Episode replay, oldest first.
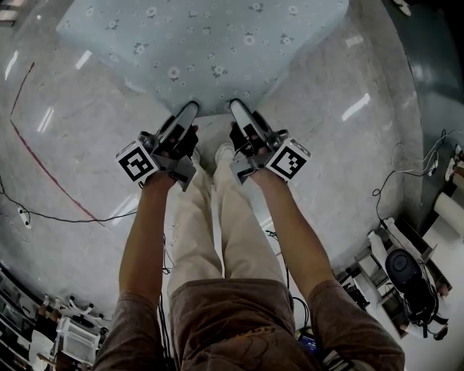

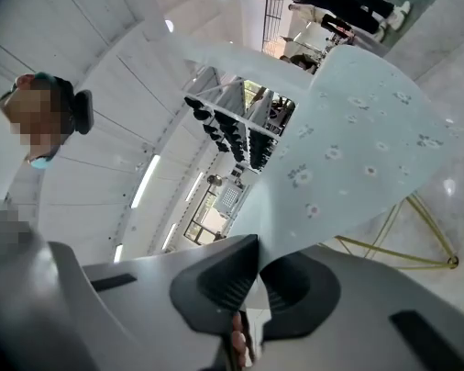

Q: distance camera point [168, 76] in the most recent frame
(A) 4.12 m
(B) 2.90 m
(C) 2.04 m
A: C
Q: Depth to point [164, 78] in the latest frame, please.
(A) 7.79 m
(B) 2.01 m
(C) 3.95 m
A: B
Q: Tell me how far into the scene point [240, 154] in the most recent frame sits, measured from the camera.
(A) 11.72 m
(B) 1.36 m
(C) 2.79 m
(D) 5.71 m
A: C
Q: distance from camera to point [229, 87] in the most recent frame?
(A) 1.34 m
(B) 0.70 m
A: A
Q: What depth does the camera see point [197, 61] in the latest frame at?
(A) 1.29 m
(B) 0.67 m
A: A
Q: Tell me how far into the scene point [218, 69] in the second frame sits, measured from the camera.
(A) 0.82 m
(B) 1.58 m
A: B
